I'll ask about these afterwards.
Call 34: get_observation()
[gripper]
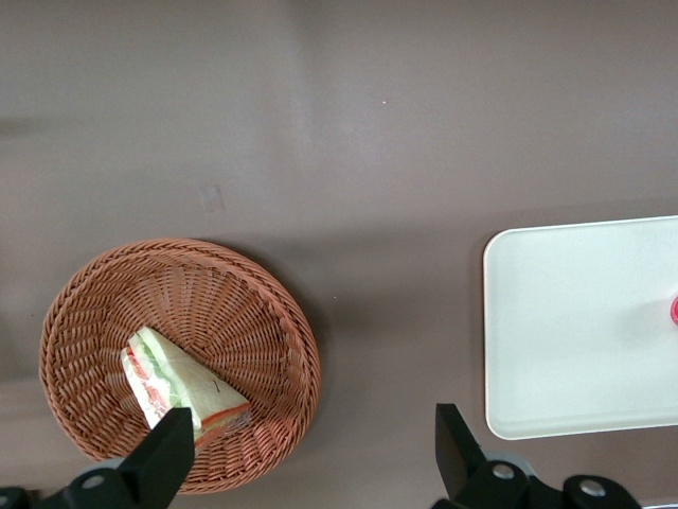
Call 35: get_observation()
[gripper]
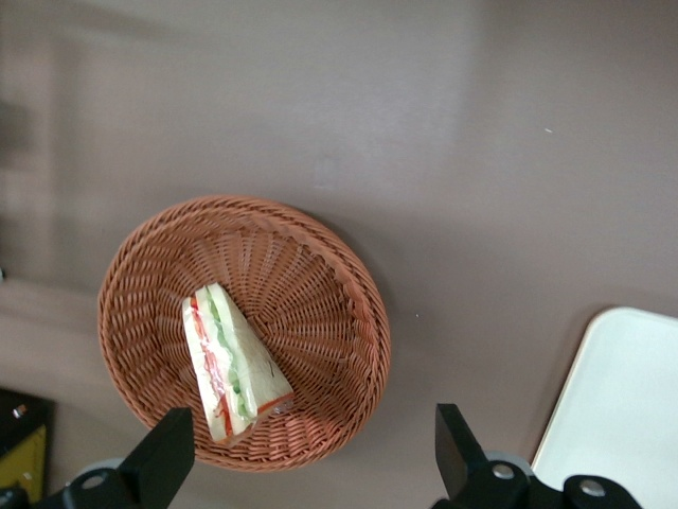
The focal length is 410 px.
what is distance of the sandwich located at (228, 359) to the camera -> Its depth is about 37.4cm.
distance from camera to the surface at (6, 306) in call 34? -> Depth: 47.8cm.
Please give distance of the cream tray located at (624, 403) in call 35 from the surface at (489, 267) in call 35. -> Best guess: 21.4cm.
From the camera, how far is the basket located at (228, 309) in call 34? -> About 46.6cm from the camera.
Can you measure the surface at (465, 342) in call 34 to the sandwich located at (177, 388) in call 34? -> Approximately 32.6cm.
